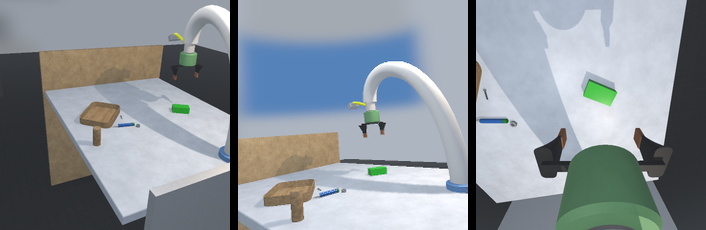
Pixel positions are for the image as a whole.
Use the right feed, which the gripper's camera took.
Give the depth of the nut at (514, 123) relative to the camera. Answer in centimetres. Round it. approximately 35 centimetres
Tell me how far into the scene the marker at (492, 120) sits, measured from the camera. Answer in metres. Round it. approximately 0.34 metres
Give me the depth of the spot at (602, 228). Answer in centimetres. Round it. approximately 6 centimetres
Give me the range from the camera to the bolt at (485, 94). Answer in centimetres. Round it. approximately 31 centimetres
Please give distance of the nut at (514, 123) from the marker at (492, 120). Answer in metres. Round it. approximately 0.06 metres
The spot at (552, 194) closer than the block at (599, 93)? no
